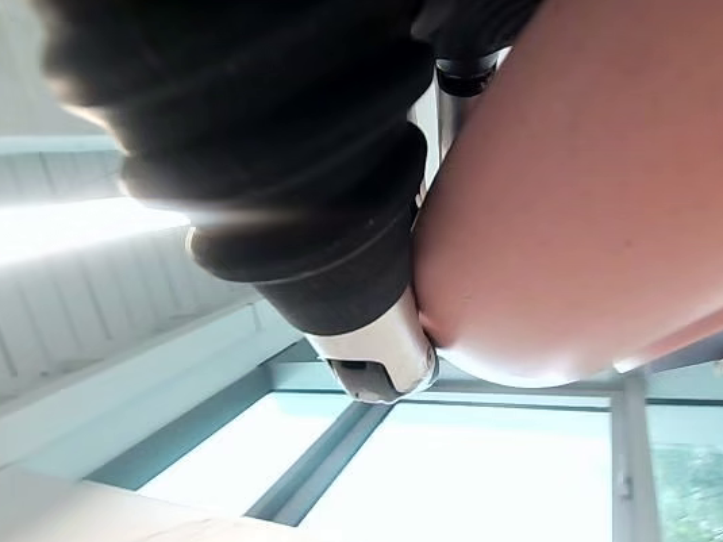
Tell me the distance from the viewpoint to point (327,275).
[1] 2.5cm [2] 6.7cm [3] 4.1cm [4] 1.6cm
2
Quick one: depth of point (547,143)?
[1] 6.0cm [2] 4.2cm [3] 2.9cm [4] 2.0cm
1
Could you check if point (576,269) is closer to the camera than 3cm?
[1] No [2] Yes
1
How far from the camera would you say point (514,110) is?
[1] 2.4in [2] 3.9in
1
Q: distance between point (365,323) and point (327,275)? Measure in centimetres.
1.9cm.
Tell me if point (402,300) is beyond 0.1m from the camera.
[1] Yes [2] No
2
